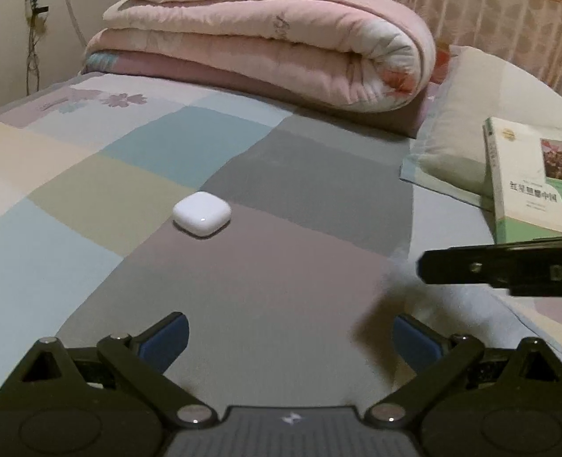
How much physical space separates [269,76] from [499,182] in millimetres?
450

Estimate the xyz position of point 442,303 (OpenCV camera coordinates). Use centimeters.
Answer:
(14.9, 6.8, 27.4)

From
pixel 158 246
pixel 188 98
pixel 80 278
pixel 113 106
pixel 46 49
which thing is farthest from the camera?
pixel 46 49

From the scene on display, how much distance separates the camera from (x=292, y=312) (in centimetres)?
24.6

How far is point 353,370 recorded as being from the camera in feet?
0.694

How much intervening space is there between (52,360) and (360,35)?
1.861ft

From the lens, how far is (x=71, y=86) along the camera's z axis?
0.637 metres

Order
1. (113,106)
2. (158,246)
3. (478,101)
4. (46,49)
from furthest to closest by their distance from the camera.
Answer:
(46,49)
(113,106)
(478,101)
(158,246)

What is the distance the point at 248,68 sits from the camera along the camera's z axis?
604mm

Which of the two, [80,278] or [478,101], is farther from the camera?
[478,101]

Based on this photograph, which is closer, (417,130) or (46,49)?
(417,130)

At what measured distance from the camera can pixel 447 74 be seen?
0.563 meters

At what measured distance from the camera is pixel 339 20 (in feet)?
1.541

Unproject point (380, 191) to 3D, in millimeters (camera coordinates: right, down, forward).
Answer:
(128, -48, 415)

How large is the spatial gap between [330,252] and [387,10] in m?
0.475

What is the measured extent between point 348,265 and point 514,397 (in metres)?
0.245

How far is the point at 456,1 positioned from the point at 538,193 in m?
1.738

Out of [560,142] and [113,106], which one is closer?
[560,142]

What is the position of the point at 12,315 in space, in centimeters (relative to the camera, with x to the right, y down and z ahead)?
(-21.1, 6.5, 18.9)

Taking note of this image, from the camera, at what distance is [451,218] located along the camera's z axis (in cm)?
39.7

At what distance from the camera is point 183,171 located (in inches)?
14.90

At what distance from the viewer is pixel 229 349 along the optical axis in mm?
212

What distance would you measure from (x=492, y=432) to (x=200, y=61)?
2.462 ft
